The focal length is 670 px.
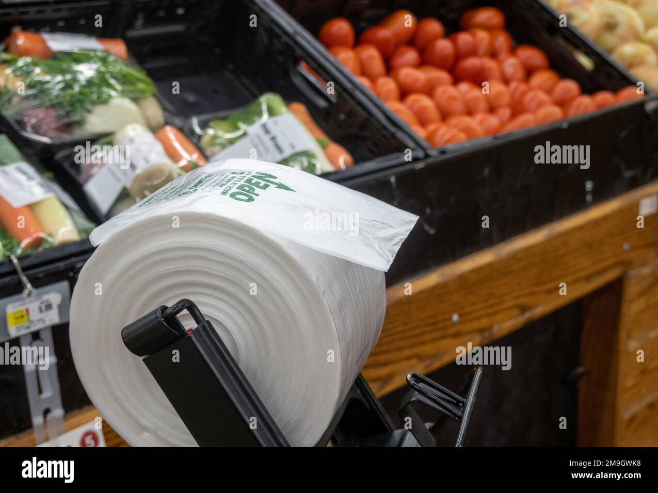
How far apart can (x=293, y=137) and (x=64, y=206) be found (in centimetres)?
54

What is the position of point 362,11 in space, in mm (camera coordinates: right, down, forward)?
(120, -852, 2416)

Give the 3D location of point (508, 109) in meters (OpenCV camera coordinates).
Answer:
(0.63, -0.48, 2.35)

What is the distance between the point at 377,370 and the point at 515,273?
1.85ft

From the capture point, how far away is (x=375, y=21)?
250 centimetres

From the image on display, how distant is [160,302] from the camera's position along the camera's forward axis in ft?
1.67

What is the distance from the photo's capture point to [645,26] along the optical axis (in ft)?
10.1

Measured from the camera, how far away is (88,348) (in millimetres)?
522

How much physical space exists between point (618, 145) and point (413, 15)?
3.05 feet

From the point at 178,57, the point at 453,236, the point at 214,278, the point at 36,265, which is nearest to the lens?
the point at 214,278

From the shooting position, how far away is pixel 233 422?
1.55 ft

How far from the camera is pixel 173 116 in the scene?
1.80 metres

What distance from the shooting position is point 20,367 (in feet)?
3.57

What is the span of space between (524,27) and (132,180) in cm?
186

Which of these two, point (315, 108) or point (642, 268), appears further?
point (642, 268)

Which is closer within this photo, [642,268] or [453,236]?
[453,236]

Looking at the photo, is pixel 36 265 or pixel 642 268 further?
pixel 642 268

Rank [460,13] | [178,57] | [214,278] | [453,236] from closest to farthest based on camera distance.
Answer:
[214,278] < [453,236] < [178,57] < [460,13]

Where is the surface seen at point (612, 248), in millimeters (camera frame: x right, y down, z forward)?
(932, 6, 2186)

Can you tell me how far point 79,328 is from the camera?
1.70 feet

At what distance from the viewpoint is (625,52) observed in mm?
2818

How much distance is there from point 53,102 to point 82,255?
654 mm

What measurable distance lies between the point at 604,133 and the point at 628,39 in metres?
1.21
